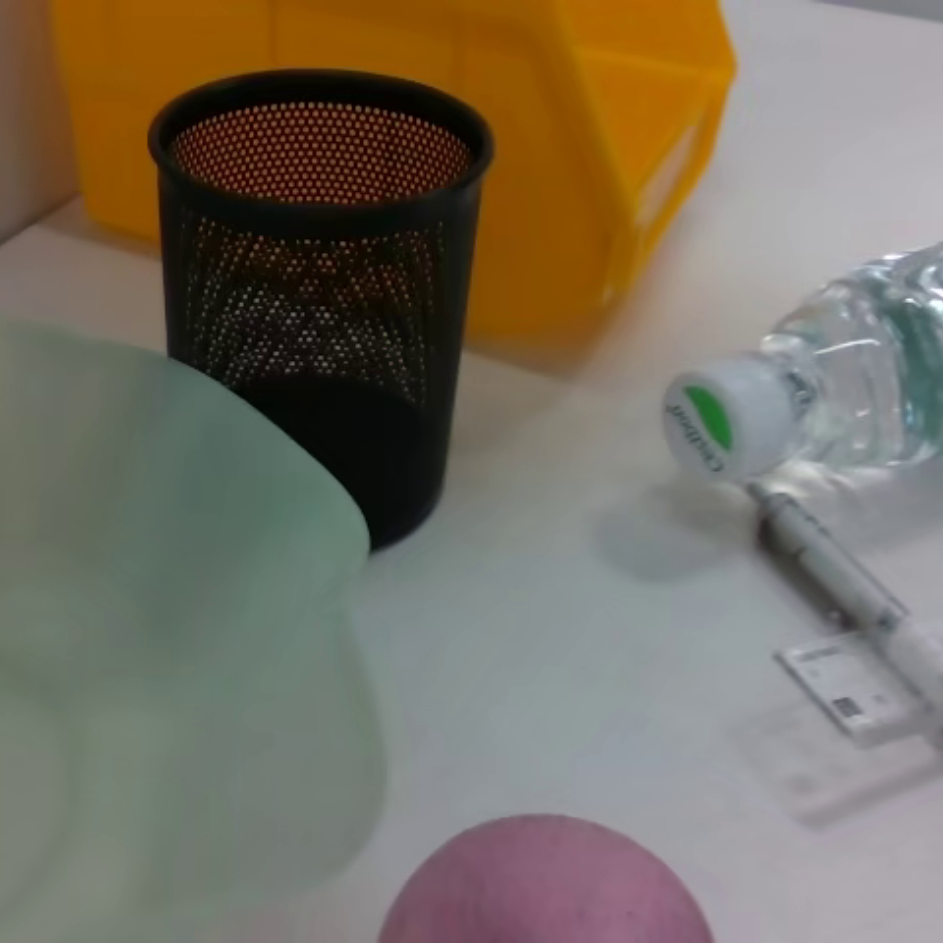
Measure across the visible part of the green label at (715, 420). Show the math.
True size ≈ 1.8 cm
Endpoints: (697, 388), (730, 446)
Apparent size = √((730 - 697)² + (446 - 388)²) = 67 px
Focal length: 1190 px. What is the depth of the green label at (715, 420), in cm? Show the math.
Depth = focal length · true size / apparent size = 1190 · 1.8 / 67 = 32.0 cm
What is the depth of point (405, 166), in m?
0.321
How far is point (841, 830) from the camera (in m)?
0.260
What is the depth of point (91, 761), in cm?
26.7
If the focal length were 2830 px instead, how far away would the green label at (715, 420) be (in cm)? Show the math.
Depth = focal length · true size / apparent size = 2830 · 1.8 / 67 = 76.0 cm
